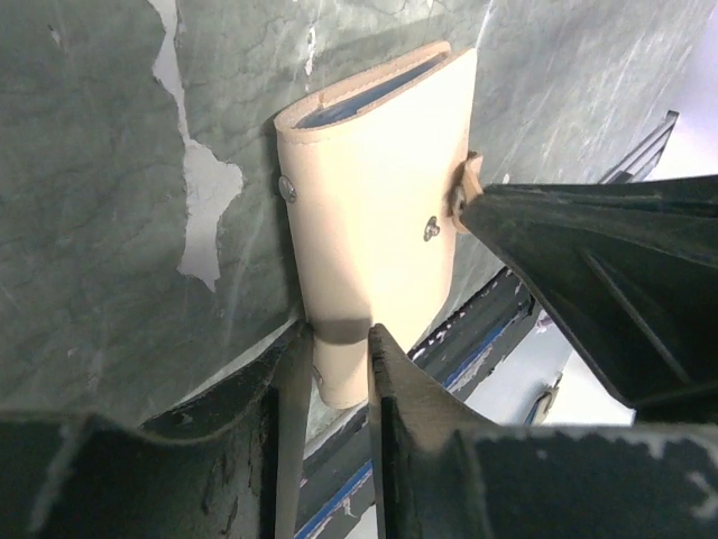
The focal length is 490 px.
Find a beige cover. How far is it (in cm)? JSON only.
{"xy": [368, 165], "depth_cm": 11.7}
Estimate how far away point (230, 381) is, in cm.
9.6
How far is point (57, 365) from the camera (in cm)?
10.0
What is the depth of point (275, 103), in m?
0.114
